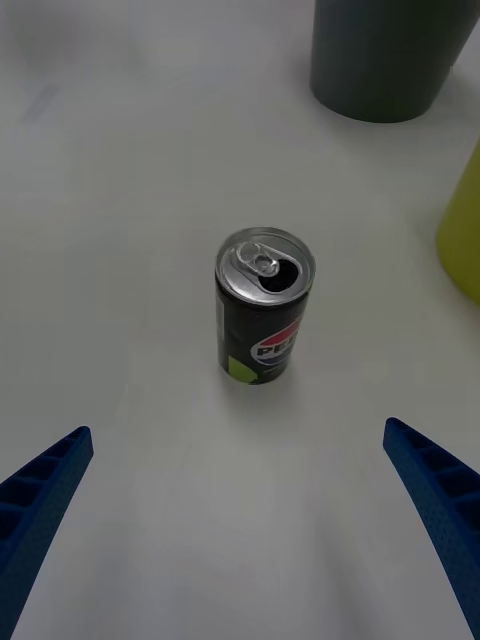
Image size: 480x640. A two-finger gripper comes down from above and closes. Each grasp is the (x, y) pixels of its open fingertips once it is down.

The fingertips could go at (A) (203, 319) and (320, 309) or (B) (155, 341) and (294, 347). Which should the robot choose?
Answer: A

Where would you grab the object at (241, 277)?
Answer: [[195, 286], [323, 309]]

